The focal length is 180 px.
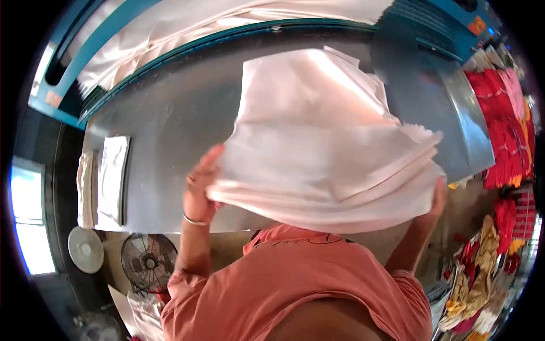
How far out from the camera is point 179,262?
0.28m

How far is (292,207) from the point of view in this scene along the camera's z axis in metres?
0.27

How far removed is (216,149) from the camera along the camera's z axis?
0.27m

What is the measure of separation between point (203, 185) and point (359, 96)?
0.51 metres

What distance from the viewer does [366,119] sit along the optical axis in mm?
464

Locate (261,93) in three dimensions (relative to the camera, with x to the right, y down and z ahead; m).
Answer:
(-0.060, -0.263, 0.526)

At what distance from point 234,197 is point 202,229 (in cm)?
10.8

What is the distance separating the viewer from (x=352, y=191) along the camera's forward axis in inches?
10.70

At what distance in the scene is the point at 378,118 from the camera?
1.502ft

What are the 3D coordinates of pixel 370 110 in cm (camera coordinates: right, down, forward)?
(28.2, -19.9, 46.9)

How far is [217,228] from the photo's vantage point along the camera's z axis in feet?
3.73

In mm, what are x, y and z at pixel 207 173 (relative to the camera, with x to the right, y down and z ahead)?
(-114, -1, 259)

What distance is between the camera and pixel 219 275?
20.8cm

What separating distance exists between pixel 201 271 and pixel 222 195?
188 millimetres

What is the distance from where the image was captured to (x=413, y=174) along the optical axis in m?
0.24
